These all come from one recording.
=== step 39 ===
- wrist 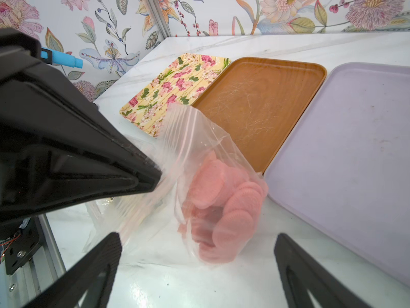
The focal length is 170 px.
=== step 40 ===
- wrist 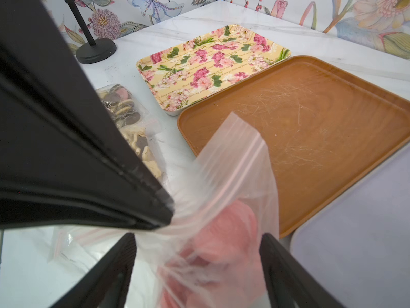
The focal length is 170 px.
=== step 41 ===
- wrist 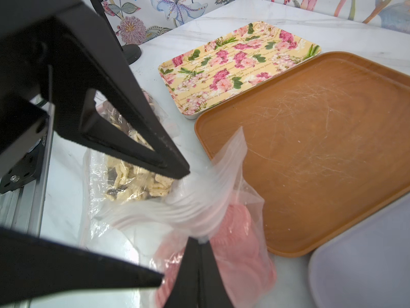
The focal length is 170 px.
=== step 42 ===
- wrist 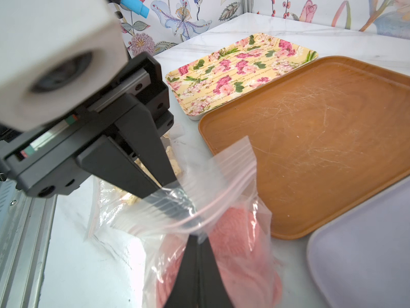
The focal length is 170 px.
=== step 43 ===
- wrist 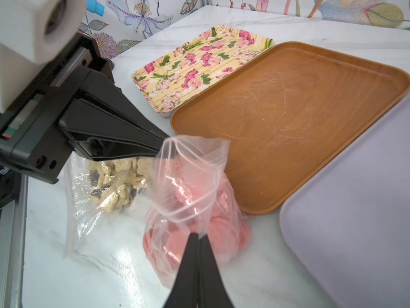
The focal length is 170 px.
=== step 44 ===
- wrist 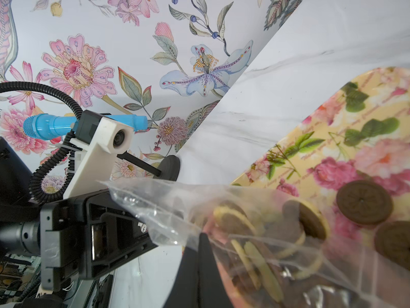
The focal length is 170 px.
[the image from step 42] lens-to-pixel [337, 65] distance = 33.5 cm
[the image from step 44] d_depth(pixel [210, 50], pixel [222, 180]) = 12.8 cm
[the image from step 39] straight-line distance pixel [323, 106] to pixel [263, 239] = 24.1 cm
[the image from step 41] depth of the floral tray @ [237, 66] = 37.0 cm
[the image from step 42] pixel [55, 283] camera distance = 20.2 cm
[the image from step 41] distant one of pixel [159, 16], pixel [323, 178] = Pixel [159, 16]
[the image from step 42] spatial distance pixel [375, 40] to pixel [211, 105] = 36.7 cm
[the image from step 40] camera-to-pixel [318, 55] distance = 37.4 cm
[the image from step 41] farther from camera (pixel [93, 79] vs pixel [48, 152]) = Pixel [48, 152]
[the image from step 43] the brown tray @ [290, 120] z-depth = 26.0 cm
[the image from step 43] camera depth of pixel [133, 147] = 14.1 cm
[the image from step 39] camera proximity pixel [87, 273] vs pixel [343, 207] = Pixel [87, 273]
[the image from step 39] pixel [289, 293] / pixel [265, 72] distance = 42.1 cm
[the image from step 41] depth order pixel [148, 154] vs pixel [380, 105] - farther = Pixel [380, 105]
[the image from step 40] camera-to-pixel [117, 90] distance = 32.0 cm
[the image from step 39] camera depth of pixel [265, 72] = 41.4 cm
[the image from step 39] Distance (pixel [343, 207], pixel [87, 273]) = 26.7 cm
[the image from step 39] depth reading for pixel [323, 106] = 31.2 cm
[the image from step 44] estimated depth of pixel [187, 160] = 39.5 cm
